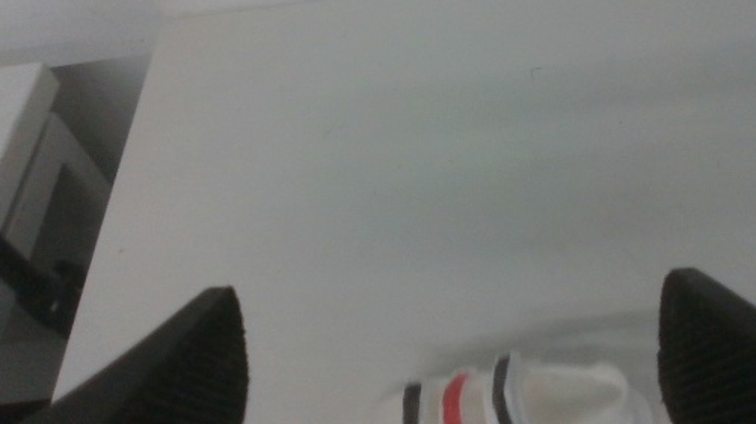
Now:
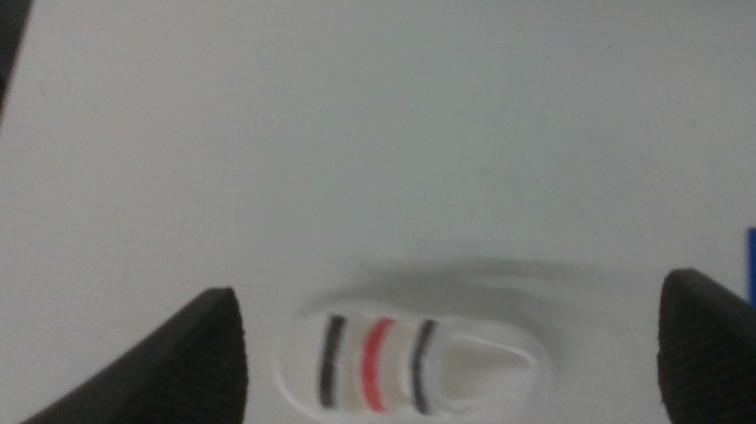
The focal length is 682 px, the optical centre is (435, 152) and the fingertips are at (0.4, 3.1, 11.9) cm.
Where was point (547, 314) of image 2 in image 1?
[628, 362]
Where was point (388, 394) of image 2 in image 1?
out of view
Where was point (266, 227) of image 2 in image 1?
[334, 327]
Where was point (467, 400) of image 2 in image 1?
out of view
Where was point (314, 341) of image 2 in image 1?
[396, 417]
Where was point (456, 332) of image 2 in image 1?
[534, 366]
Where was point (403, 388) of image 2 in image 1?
out of view
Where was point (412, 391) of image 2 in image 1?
[498, 423]
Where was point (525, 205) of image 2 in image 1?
[580, 265]
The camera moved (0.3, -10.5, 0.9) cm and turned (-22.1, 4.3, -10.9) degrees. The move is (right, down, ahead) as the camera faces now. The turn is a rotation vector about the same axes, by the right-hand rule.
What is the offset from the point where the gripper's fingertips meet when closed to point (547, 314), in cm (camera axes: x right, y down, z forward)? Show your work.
Same point in image 1: (628, 362)
Lens distortion: small
With the camera's turn undone = (628, 362) rotated by (22.1, -4.3, 10.9) degrees = (550, 118)
Disparity in y = 118 - 314 = -196 px
Pixels from centre = 118 - 152 = -34 px
Depth = (focal length * move down - pixels from centre * move ahead) / disparity = (682 * (-10.5) - (-34) * 0.9) / (-196) = (-7161 - (-30.6)) / (-196) = -7130.4 / (-196) = 36.4 cm
Right of the camera = (x - centre x) * depth / focal length = (547 - 435) * 36.4 / 682 = 6.0 cm
Down from the camera = (y - centre y) * depth / focal length = (314 - 152) * 36.4 / 682 = 8.6 cm
From the fingertips = (right, down, depth) - fingertips = (6.0, 8.6, 36.4) - (0.4, 3.1, 11.9) = (5.6, 5.5, 24.5) cm
Between the fingers? no
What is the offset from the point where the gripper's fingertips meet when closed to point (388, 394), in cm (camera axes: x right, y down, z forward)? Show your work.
Same point in image 1: out of view, so can't triangulate
Estimated depth: about 30.6 cm
Right of the camera = (x - centre x) * depth / focal length = (388 - 435) * 30.6 / 682 = -2.1 cm
Down from the camera = (y - centre y) * depth / focal length = (394 - 152) * 30.6 / 682 = 10.9 cm
From the fingertips = (right, down, depth) - fingertips = (-2.1, 10.9, 30.6) - (0.4, 3.1, 11.9) = (-2.5, 7.8, 18.7) cm
Between the fingers? no
